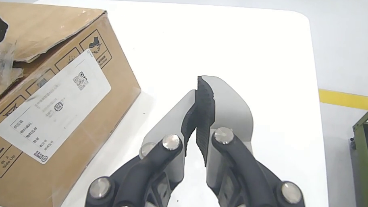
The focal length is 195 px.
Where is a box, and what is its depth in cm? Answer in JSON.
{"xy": [42, 112], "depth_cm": 21.0}
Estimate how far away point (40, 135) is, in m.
0.213
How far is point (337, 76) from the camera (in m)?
1.189
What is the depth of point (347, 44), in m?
1.380
